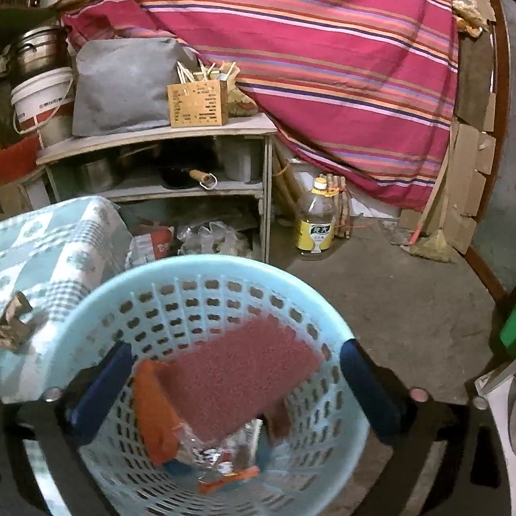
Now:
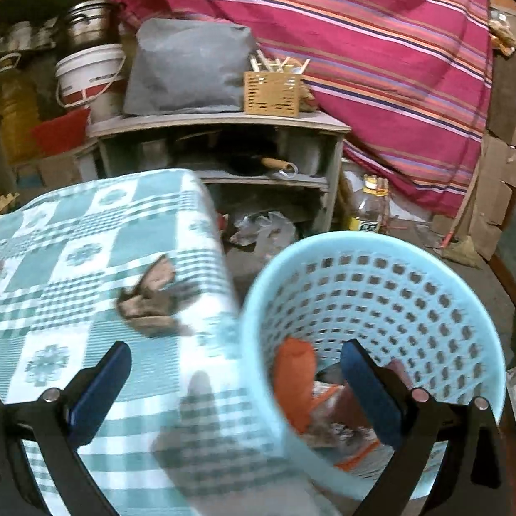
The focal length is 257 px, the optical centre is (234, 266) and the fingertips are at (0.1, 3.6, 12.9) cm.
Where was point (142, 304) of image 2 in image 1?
out of view
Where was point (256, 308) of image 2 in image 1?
[61, 337]
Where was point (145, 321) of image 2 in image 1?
out of view
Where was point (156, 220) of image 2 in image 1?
[50, 252]
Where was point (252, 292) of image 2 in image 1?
[62, 324]
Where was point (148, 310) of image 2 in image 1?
out of view
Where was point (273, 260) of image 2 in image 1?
[90, 295]
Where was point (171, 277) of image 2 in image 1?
[19, 309]
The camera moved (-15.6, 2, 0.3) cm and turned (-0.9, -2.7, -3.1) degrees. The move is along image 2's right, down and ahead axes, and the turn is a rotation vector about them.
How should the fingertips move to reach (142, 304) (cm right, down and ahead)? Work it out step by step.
In image 1: out of view, so can't triangulate
Depth by eye ≈ 16.4 cm
Right of the camera ≈ -6.2 cm
Down from the camera ≈ 2.6 cm
Offset = (right, down, depth) - fingertips = (-6.2, 2.6, 16.4) - (0.1, 3.6, 12.9) = (-6.3, -1.0, 3.5) cm
Between the fingers? no
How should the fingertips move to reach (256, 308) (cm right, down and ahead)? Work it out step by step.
In image 1: (61, 337)
Lens distortion: too large to triangulate
Depth by eye ≈ 17.4 cm
Right of the camera = (x - centre x) * depth / focal length = (256 - 234) * 17.4 / 257 = 1.5 cm
Down from the camera = (y - centre y) * depth / focal length = (308 - 266) * 17.4 / 257 = 2.8 cm
Offset = (right, down, depth) - fingertips = (1.5, 2.8, 17.4) - (0.1, 3.6, 12.9) = (1.4, -0.8, 4.5) cm
Between the fingers? no
